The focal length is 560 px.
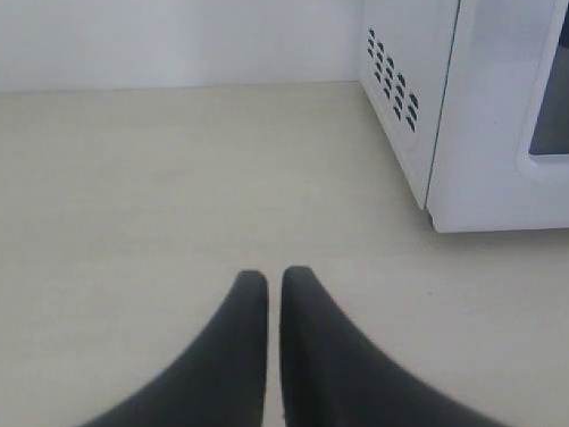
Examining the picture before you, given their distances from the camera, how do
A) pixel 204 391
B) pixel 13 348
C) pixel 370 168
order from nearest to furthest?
pixel 204 391 < pixel 13 348 < pixel 370 168

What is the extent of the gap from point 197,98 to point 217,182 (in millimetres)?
146

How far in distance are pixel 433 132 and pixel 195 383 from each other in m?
0.23

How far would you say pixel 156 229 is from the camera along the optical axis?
330 mm

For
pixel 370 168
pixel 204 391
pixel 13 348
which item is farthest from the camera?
pixel 370 168

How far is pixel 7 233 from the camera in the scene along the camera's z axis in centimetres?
32.8

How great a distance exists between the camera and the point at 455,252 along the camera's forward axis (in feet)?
1.01

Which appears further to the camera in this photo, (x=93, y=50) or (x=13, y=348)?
(x=93, y=50)

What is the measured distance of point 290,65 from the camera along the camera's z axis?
1.662 feet

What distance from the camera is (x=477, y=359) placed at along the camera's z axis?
24.9 centimetres

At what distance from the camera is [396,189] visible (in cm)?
36.3

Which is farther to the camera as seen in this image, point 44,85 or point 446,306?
point 44,85

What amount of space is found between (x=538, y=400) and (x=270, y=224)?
16.4 centimetres

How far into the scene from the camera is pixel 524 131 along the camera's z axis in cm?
26.8

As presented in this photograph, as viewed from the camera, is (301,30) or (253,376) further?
(301,30)

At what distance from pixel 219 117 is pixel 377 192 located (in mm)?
162

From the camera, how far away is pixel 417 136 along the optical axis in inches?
12.16

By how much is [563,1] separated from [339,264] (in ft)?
0.53

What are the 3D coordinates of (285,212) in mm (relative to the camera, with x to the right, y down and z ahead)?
(1, 0, 343)

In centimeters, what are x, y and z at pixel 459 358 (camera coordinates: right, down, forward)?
(7.6, 6.2, 25.0)

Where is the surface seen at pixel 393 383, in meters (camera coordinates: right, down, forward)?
(0.014, 0.022, 0.074)

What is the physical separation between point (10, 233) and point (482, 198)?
0.27 metres

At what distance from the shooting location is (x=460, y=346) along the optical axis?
0.26 meters
